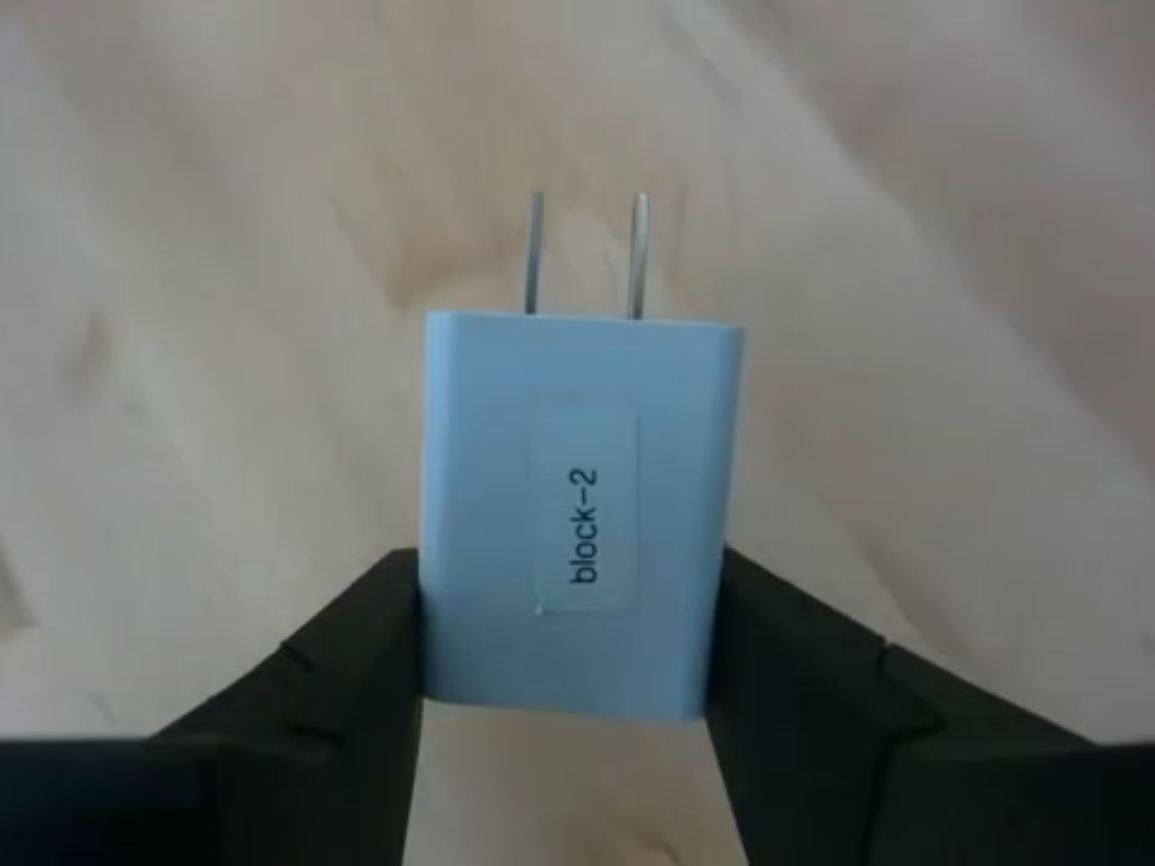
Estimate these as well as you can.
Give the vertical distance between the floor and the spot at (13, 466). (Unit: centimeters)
~0.0 cm
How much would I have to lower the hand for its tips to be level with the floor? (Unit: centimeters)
~2.2 cm
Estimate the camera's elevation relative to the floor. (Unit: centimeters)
~13.3 cm
